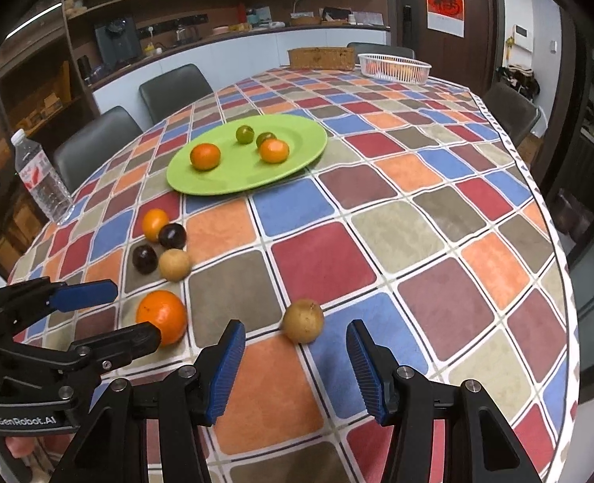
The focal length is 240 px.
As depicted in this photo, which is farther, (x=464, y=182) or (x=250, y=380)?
(x=464, y=182)

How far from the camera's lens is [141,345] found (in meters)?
0.101

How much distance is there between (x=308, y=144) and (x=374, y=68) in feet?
2.073

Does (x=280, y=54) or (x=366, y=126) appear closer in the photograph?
(x=366, y=126)

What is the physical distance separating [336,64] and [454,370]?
99.4cm

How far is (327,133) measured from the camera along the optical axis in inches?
13.49

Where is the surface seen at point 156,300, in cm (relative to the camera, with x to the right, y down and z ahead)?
(-9.5, 3.8, 14.2)

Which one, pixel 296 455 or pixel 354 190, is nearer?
pixel 296 455

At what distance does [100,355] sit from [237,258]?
0.136 meters

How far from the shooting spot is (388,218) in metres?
0.214

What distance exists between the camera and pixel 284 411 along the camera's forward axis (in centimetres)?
11.9

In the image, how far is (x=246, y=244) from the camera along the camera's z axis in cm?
20.9

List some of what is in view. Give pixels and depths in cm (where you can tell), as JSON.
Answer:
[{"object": "green plate", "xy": [233, 180], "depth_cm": 26.2}, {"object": "water bottle", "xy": [41, 177]}, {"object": "white basket", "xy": [395, 68], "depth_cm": 59.0}, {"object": "wooden box", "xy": [322, 58], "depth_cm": 74.8}]

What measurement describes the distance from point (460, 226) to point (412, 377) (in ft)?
0.619

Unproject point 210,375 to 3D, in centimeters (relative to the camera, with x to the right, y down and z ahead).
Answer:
(-3.2, 4.8, 7.5)

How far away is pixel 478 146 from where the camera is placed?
0.313 metres

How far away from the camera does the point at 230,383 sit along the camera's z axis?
0.086 m

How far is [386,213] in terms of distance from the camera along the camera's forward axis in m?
0.219
